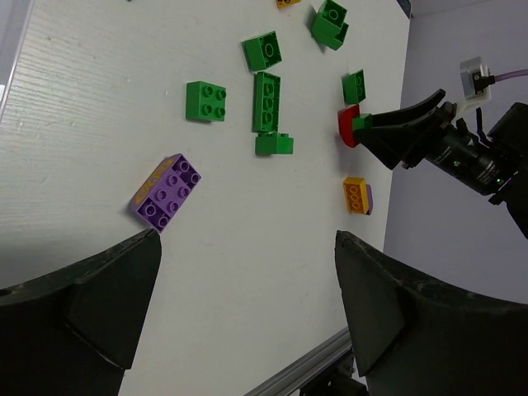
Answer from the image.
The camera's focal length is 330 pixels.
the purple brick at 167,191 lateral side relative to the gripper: left
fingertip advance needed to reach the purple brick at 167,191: 95 millimeters
